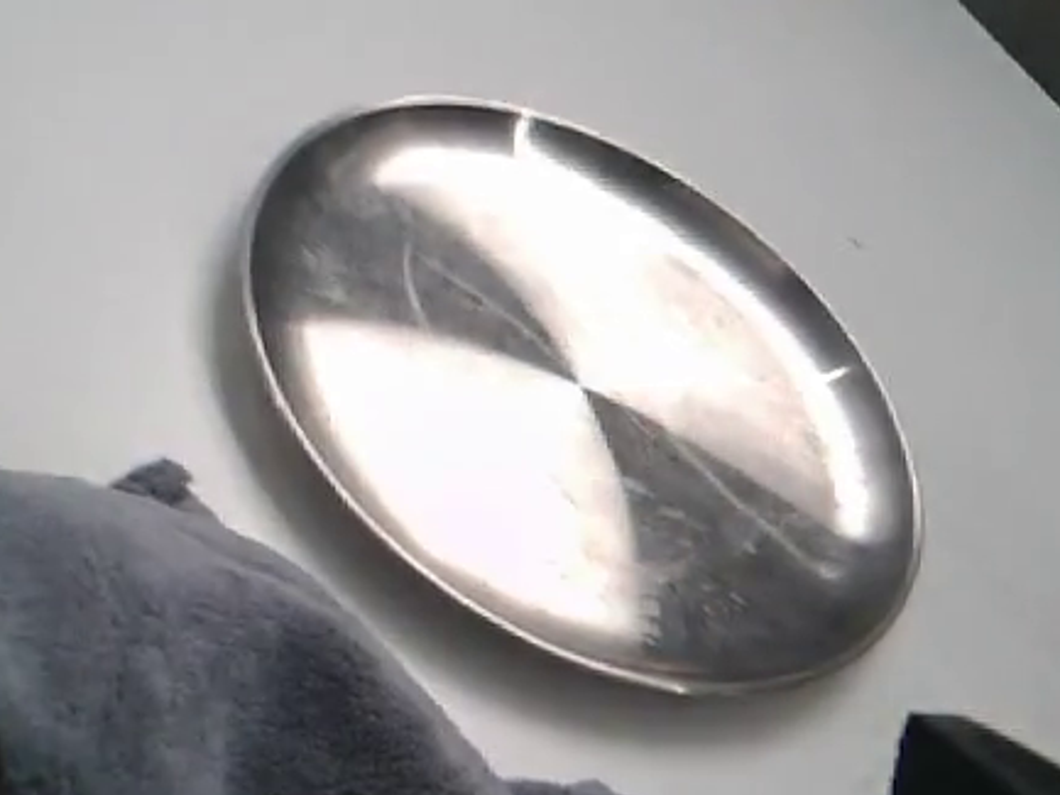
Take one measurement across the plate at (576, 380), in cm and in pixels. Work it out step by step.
Physical size: about 26.0 cm
Edge pixels: (283, 160), (877, 635)
Size in pixels = sqrt((877 - 283)^2 + (635 - 160)^2) = 761 px
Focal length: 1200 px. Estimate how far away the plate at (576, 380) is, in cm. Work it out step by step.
Depth = focal length * physical size / size in pixels = 1200 * 26.0 / 761 = 41.0 cm
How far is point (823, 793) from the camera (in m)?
0.374
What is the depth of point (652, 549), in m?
0.404
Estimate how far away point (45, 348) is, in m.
0.357
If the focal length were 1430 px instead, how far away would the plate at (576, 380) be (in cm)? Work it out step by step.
Depth = focal length * physical size / size in pixels = 1430 * 26.0 / 761 = 48.9 cm
